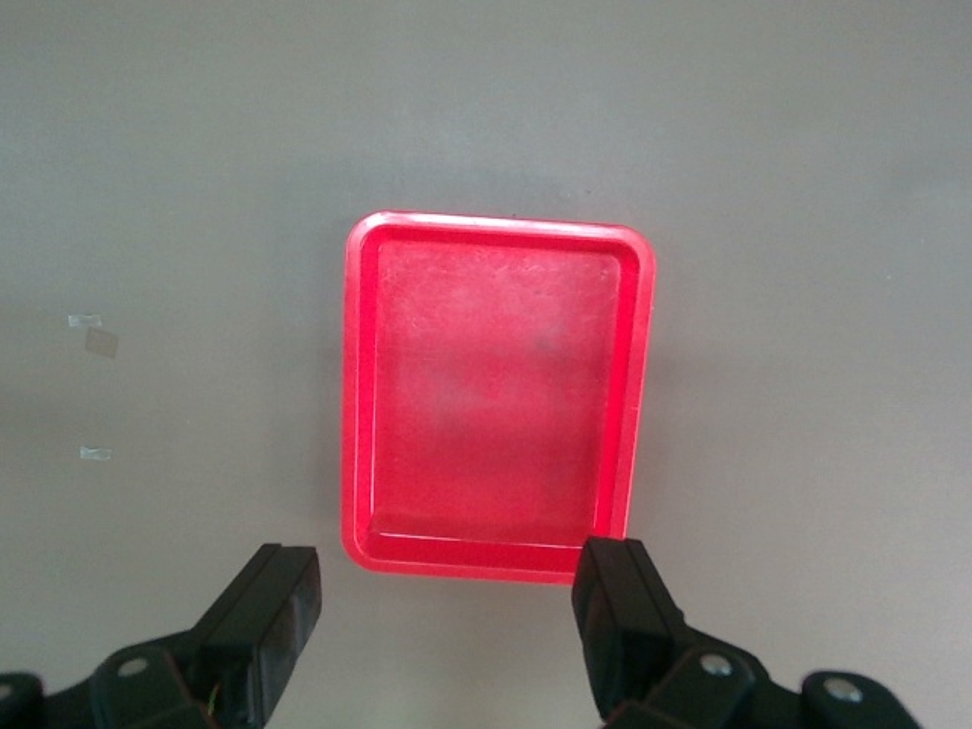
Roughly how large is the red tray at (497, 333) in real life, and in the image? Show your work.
Physical size: about 32.9 cm
Edges: (480, 578), (503, 220)
Size in pixels = sqrt((503 - 480)^2 + (578 - 220)^2) = 359 px
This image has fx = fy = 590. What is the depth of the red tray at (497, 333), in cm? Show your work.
Distance from the camera = focal length * physical size / size in pixels = 590 * 32.9 / 359 = 54.1 cm
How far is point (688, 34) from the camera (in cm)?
48.8
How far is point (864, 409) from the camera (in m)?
0.545
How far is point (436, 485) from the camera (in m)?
0.567
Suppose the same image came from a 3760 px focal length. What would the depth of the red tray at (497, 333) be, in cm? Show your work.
Distance from the camera = focal length * physical size / size in pixels = 3760 * 32.9 / 359 = 344.6 cm
